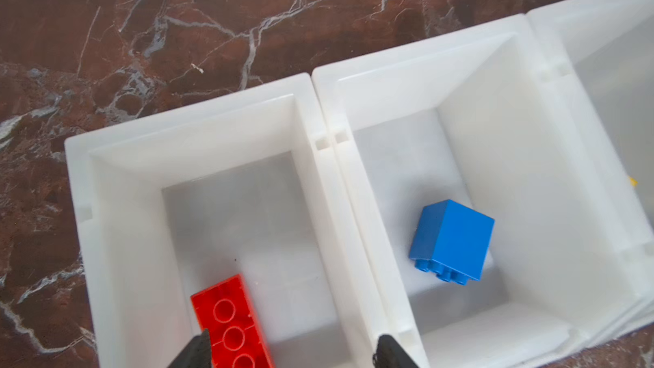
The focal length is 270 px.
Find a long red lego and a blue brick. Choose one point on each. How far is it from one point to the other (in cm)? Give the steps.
Long red lego: pixel (243, 366), depth ≈ 16.4 cm
Blue brick: pixel (449, 247), depth ≈ 16.7 cm
Difference in the image plane ≈ 14.1 cm
Depth difference = 16.7 − 16.4 = 0.3 cm
Straight-line distance = √(difference in the image plane² + depth difference²) = √(14.1² + 0.3²) = 14.1 cm
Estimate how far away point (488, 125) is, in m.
0.17
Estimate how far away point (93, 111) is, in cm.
21.2
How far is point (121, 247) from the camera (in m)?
0.13
